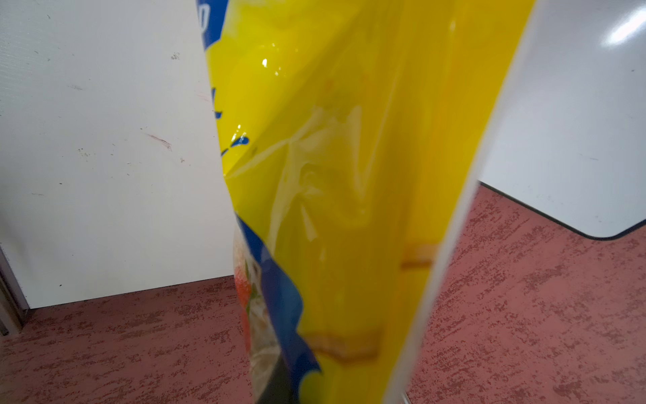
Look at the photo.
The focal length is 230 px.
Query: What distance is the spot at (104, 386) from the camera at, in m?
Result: Roughly 0.40 m
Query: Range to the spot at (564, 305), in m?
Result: Roughly 0.39 m
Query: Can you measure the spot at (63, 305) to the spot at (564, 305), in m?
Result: Roughly 0.93 m
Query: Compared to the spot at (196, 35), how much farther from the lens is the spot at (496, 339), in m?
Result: Roughly 0.23 m
